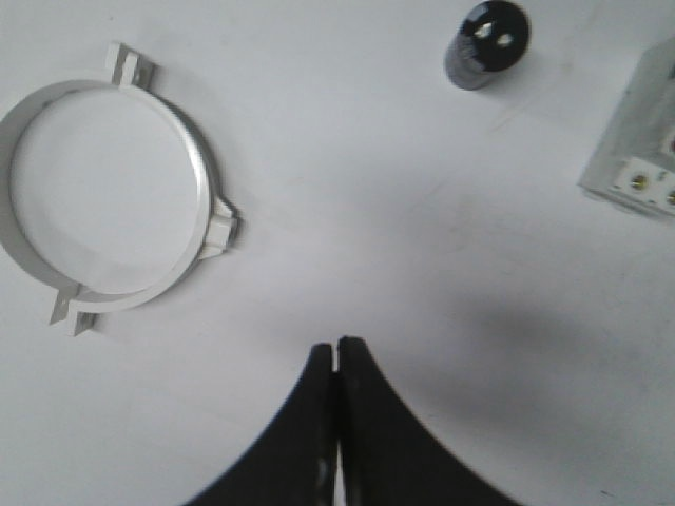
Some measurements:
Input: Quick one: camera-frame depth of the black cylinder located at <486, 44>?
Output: 23.0 cm, roughly.
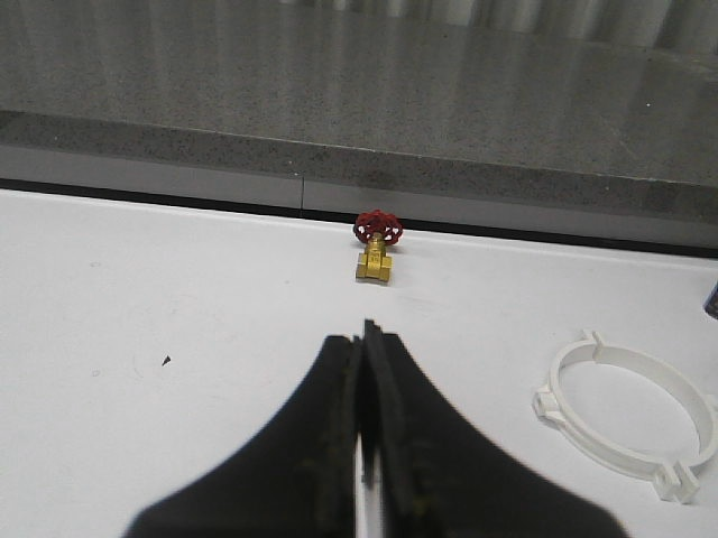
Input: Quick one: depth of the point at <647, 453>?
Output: 41.9 cm, roughly.
